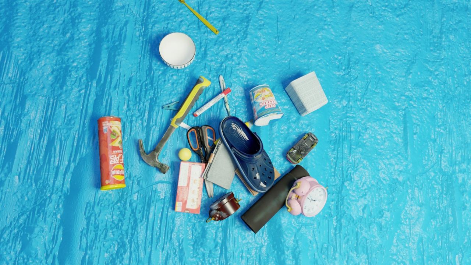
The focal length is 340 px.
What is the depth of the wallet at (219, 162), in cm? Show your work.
Edge pixels: (221, 139), (205, 179)
Actual span parallel to the image plane ≈ 13.3 cm
Apparent span = √((221 − 205)² + (179 − 139)²) = 43 px
Distance = focal length × actual span / apparent span = 340 × 13.3 / 43 = 105.2 cm
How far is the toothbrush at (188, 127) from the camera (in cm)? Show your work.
Edge pixels: (170, 118), (214, 140)
Actual span parallel to the image plane ≈ 15.4 cm
Apparent span = √((214 − 170)² + (140 − 118)²) = 49 px
Distance = focal length × actual span / apparent span = 340 × 15.4 / 49 = 106.9 cm
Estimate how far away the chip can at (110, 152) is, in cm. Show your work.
Edge pixels: (110, 116), (113, 189)
Actual span parallel to the image plane ≈ 22.0 cm
Apparent span = √((113 − 110)² + (189 − 116)²) = 73 px
Distance = focal length × actual span / apparent span = 340 × 22.0 / 73 = 102.5 cm
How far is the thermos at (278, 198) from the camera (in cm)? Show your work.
Edge pixels: (247, 225), (304, 168)
Actual span parallel to the image plane ≈ 24.6 cm
Apparent span = √((304 − 247)² + (225 − 168)²) = 81 px
Distance = focal length × actual span / apparent span = 340 × 24.6 / 81 = 103.3 cm
